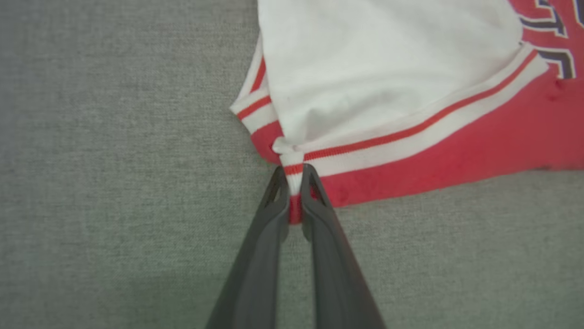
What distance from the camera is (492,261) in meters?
0.12

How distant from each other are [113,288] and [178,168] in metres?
0.06

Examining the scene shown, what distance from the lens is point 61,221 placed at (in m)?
0.10

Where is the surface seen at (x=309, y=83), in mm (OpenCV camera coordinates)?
(8, -39, 108)

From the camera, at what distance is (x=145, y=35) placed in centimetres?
10.5

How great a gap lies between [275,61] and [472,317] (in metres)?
0.17

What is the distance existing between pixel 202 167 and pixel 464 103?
5.25 inches

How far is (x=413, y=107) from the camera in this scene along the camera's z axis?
0.11 meters

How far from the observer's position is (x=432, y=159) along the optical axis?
115 millimetres

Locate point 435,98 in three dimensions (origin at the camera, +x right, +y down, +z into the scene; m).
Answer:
(0.072, -0.033, 0.115)

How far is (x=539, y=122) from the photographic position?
12.1 cm

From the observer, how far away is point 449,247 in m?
0.12

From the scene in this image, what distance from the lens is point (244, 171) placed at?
0.11 metres

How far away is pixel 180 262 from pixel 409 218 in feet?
0.36

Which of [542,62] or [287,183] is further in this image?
[542,62]

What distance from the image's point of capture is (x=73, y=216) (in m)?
0.10

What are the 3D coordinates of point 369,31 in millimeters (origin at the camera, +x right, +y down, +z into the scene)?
(39, -67, 113)

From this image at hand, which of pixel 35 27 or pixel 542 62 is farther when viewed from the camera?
pixel 542 62

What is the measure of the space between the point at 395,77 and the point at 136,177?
0.429 feet

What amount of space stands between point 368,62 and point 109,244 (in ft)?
0.48
